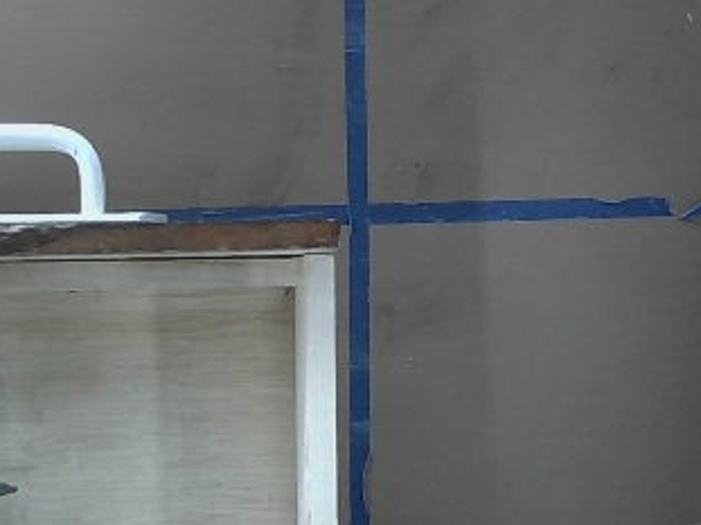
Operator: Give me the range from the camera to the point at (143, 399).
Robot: 37.6 centimeters
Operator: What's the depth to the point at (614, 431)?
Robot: 52.1 centimeters
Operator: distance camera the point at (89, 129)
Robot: 47.7 centimeters
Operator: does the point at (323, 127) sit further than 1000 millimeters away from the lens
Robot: no
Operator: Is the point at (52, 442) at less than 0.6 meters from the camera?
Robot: yes
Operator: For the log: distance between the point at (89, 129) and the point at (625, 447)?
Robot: 30.0 centimeters
